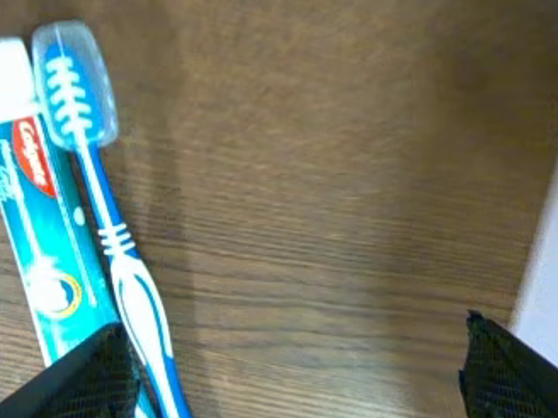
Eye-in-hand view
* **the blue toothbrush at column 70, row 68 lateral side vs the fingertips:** Left.
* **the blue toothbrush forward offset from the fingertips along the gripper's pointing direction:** 8.4 cm.
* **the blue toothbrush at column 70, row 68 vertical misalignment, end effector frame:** Up by 2.5 cm.
